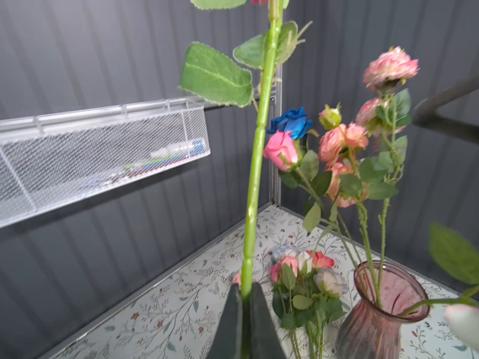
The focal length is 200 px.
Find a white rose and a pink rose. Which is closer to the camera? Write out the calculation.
White rose: pixel (327, 279), depth ≈ 51.5 cm
Pink rose: pixel (281, 144), depth ≈ 29.7 cm
Comparison: 29.7 < 51.5
Closer to the camera: pink rose
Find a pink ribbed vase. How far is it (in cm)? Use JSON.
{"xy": [368, 333], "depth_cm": 32.7}
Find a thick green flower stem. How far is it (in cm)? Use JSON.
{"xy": [255, 188], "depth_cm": 9.1}
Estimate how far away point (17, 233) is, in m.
0.39
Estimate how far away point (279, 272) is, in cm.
55.3
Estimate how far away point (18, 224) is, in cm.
39.0
